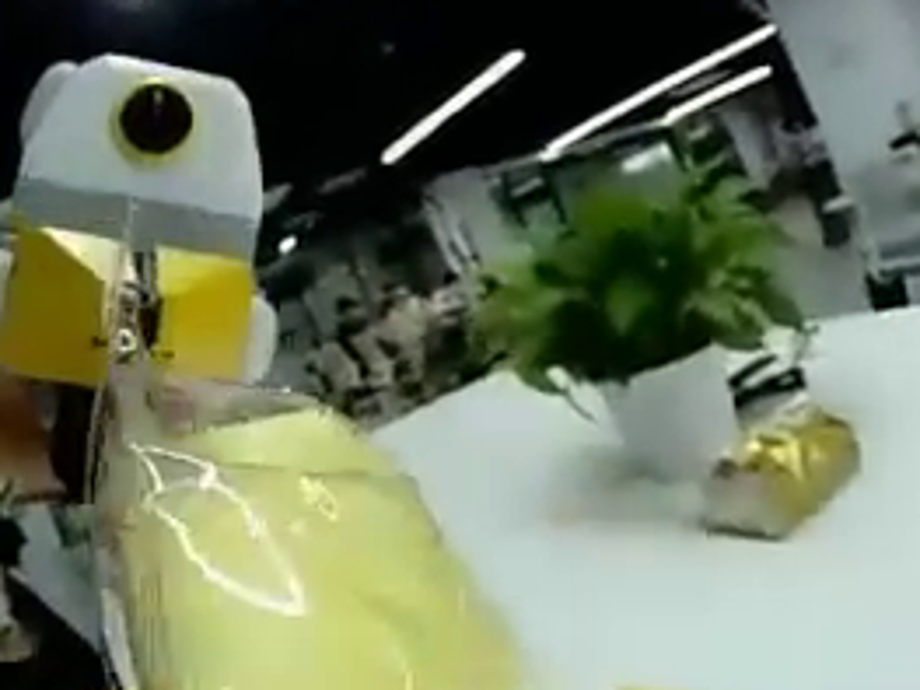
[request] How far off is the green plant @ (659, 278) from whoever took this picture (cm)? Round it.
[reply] 69 cm, roughly.
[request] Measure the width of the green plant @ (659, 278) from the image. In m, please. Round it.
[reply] I'd say 0.19 m.
